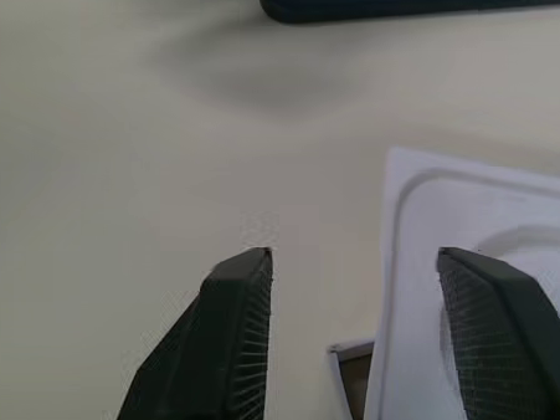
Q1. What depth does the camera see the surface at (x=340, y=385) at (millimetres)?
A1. Maybe 100 mm.

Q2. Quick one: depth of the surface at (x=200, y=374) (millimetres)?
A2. Around 63 mm.

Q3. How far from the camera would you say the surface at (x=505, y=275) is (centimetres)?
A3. 7.5 cm or so.

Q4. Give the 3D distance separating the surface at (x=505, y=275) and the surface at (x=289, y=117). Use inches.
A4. approx 4.6 in

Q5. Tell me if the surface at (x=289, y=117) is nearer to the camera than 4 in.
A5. No

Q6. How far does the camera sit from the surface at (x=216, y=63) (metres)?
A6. Somewhere near 0.191 m.

